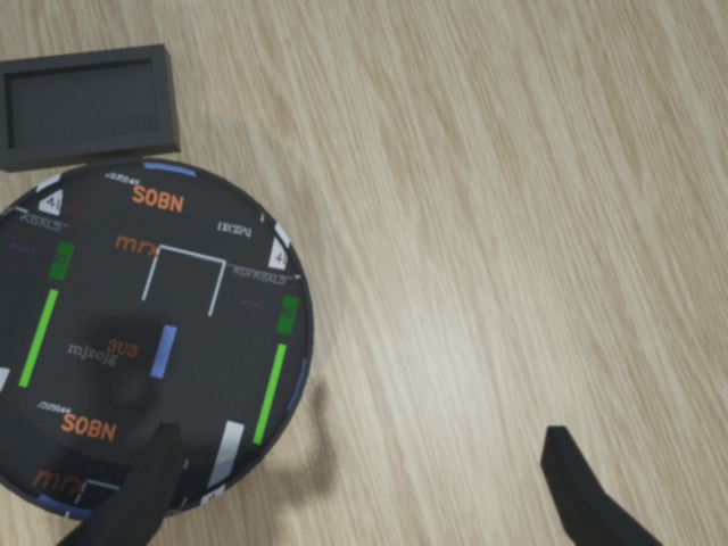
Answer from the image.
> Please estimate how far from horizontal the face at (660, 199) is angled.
0 degrees
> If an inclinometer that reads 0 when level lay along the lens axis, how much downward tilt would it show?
80 degrees
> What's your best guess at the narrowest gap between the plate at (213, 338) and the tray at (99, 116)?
0.3 inches
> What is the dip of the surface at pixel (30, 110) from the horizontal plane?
0 degrees
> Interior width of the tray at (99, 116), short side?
2.0 inches
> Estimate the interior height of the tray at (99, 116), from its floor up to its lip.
0.3 inches
